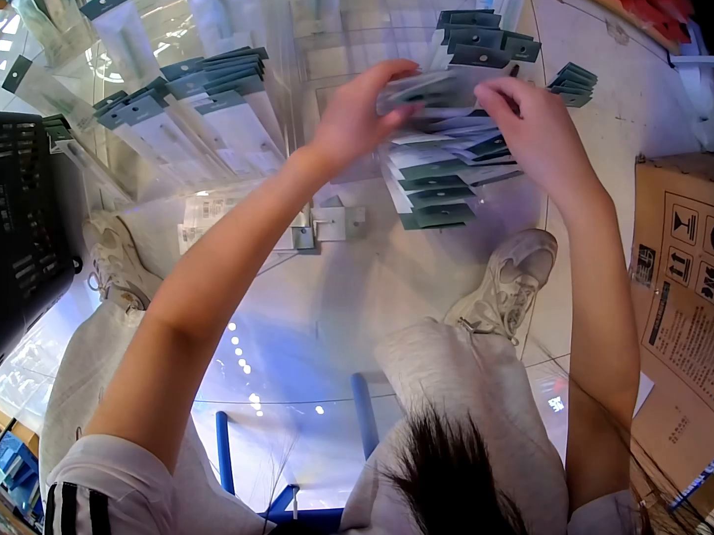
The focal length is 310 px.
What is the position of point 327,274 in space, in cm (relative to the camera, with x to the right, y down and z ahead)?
(-4.6, 1.0, 47.0)

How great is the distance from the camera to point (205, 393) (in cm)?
54.6

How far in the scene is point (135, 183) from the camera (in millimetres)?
381

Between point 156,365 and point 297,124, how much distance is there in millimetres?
345

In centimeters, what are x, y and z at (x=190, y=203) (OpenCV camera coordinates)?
(-25.2, -9.5, 40.3)

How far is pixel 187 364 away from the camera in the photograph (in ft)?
0.66

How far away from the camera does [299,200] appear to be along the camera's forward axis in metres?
0.27

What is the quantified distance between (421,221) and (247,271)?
158 mm

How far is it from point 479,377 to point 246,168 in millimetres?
375

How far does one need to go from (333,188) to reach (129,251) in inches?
13.98

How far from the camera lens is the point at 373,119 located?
25.7cm

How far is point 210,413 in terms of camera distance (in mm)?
553

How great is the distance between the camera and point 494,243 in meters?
0.47

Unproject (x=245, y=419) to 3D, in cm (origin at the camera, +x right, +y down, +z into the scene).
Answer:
(-23.7, 32.5, 56.1)

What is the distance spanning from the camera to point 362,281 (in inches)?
18.78

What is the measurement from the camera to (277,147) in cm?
31.8

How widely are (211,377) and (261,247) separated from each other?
1.379ft
